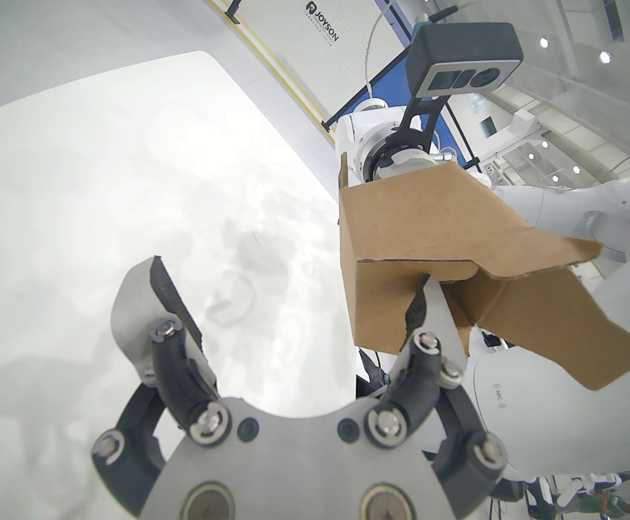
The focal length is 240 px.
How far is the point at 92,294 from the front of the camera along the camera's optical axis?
0.201 metres

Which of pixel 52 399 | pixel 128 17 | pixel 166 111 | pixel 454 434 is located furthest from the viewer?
pixel 128 17

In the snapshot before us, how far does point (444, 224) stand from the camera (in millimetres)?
117

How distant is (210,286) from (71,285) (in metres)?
0.133

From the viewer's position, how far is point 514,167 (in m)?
4.319

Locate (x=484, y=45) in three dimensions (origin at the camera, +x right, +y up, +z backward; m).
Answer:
(0.114, 0.136, -0.132)

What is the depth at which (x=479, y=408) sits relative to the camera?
0.387 meters

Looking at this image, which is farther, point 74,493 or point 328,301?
point 328,301

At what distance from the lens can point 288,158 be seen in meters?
0.575

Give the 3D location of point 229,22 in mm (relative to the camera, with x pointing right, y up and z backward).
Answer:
(-709, 2382, -2167)

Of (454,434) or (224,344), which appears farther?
(224,344)

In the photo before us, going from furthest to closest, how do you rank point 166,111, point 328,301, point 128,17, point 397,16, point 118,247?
1. point 397,16
2. point 128,17
3. point 328,301
4. point 166,111
5. point 118,247

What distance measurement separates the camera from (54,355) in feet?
0.548

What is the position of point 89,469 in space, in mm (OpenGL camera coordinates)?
(-157, -151, -154)

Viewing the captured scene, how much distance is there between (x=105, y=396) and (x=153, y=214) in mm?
190

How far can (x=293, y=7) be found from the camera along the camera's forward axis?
2121 millimetres

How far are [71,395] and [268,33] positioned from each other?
3.299 meters

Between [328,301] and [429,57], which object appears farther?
[328,301]

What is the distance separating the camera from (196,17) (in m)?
1.750

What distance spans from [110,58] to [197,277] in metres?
1.493

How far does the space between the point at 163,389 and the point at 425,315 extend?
96mm

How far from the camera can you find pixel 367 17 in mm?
2065

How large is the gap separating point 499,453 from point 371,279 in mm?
78
